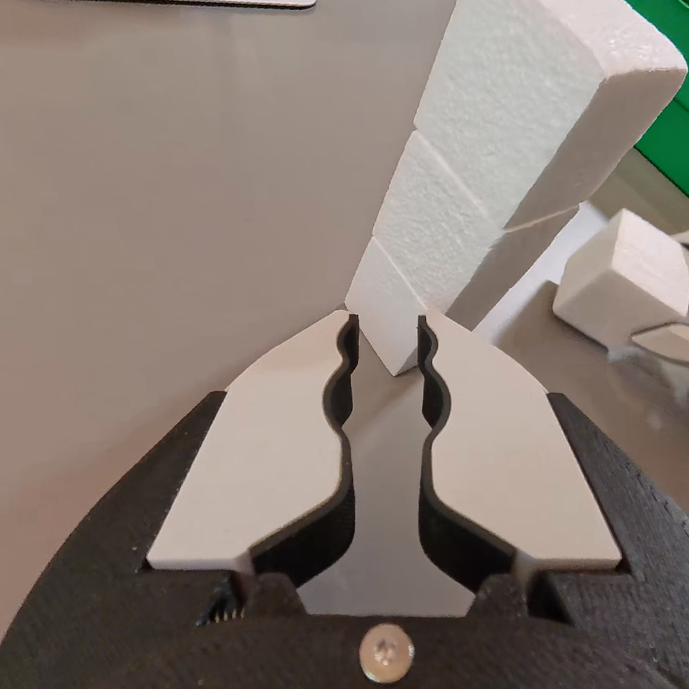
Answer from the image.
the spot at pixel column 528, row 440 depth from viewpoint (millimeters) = 79
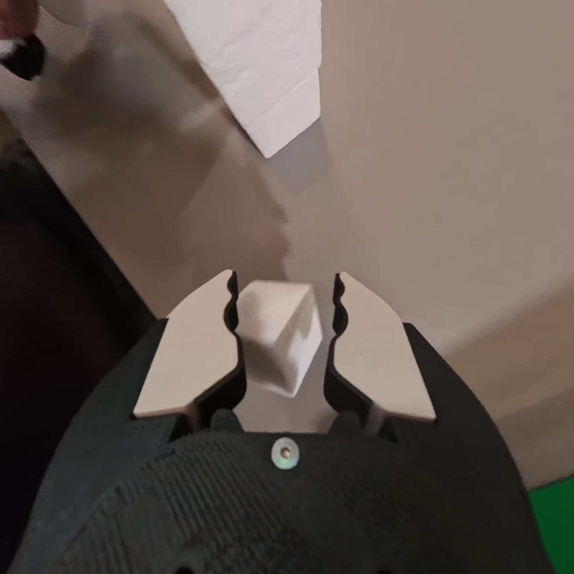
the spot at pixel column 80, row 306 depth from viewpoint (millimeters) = 232
